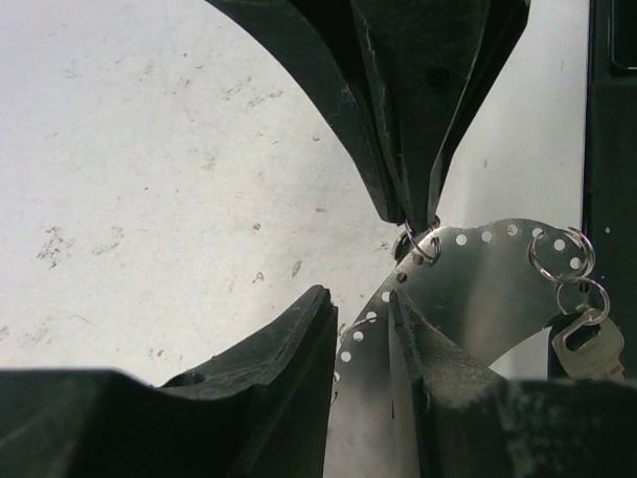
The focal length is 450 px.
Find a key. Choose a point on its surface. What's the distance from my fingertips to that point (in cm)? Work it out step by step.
Where the fingertips would meet: pixel (358, 295), depth ≈ 14.9 cm
Key: pixel (587, 348), depth ≈ 16.3 cm
Forward = object depth − fingertip depth = 16.3 − 14.9 = 1.4 cm
Right of the fingertips ≈ 8.2 cm
Down from the fingertips ≈ 2.1 cm
Total distance = √(forward² + right² + down²) = √(1.4² + 8.2² + 2.1²) = 8.6 cm
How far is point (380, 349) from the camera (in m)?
0.166
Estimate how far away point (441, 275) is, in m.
0.168
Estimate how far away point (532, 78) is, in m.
0.308
